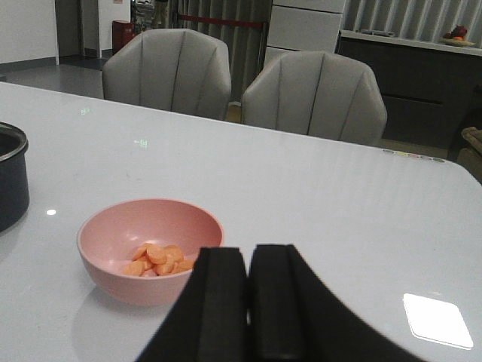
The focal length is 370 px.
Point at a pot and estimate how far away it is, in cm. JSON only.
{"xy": [13, 170], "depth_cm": 40.3}
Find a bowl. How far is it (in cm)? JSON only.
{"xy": [113, 234], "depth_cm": 38.4}
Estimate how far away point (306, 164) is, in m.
0.726
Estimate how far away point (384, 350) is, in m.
0.067
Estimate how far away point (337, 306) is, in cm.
8.2
